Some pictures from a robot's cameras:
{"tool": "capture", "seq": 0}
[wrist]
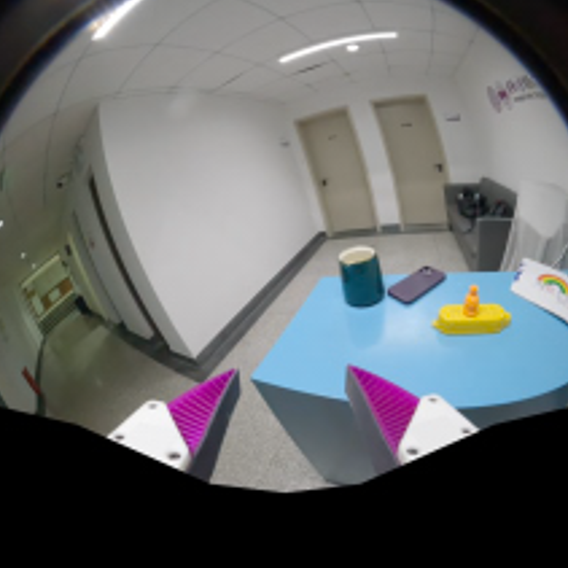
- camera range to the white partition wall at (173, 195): 1.69 m
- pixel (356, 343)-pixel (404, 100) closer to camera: Pixel (356, 343)
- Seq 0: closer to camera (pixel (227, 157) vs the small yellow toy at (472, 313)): The small yellow toy at (472, 313)
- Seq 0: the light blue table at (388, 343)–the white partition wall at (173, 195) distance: 1.90 m
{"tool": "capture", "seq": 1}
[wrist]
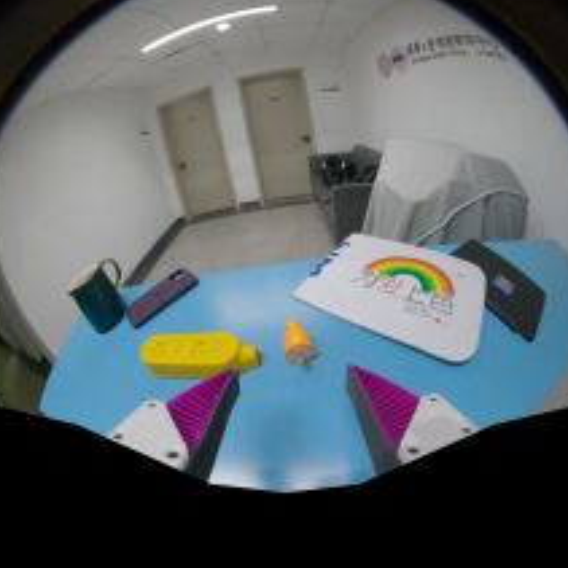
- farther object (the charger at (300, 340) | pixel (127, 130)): Pixel (127, 130)
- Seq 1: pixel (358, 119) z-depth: 2.50 m
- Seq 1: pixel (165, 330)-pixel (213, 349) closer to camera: Pixel (213, 349)
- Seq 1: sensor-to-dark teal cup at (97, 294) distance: 0.34 m
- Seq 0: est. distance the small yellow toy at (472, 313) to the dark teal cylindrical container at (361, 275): 0.26 m
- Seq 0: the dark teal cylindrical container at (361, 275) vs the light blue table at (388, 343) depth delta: 0.09 m
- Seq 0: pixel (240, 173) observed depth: 2.37 m
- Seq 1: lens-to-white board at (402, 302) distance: 0.31 m
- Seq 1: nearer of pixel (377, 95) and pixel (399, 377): Pixel (399, 377)
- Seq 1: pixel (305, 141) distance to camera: 2.93 m
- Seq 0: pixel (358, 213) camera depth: 3.54 m
